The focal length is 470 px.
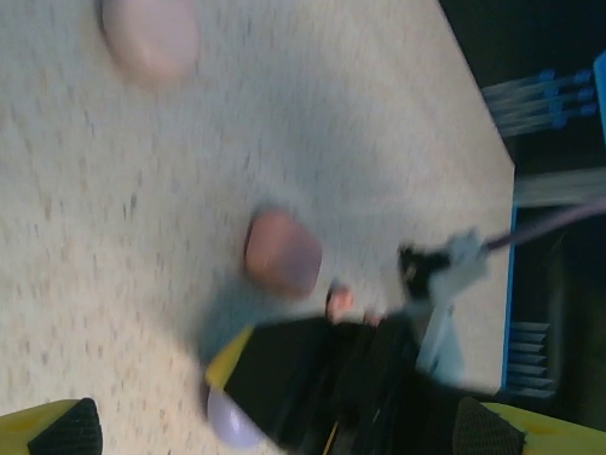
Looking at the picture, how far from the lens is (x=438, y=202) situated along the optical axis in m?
0.55

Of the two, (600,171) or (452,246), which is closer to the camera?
(452,246)

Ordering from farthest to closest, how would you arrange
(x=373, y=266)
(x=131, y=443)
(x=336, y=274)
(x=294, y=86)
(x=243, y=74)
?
(x=373, y=266)
(x=336, y=274)
(x=294, y=86)
(x=243, y=74)
(x=131, y=443)

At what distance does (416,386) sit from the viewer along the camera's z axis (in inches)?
7.59

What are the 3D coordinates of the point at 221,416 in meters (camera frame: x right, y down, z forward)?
(-0.041, 0.095, 0.228)

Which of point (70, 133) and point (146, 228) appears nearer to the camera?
point (70, 133)

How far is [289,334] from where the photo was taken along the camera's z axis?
0.20m

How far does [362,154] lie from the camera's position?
0.40m

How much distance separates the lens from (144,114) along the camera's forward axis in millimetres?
224

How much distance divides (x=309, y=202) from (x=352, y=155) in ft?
0.25

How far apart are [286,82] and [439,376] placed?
0.688 ft

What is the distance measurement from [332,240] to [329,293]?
0.04 meters

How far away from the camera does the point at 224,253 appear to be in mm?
262

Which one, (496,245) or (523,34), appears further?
(523,34)

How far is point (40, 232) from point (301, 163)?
0.618 feet

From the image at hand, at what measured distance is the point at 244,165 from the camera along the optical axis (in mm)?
281

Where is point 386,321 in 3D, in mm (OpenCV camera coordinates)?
(33, 38, 191)

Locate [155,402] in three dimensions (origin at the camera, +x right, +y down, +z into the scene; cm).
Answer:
(-7.1, 8.4, 21.8)

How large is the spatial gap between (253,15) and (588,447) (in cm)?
28.7

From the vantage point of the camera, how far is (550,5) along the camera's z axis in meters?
0.57

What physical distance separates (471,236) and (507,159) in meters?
0.67

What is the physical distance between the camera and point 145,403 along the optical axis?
21.3cm

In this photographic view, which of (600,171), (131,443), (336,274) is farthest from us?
(600,171)
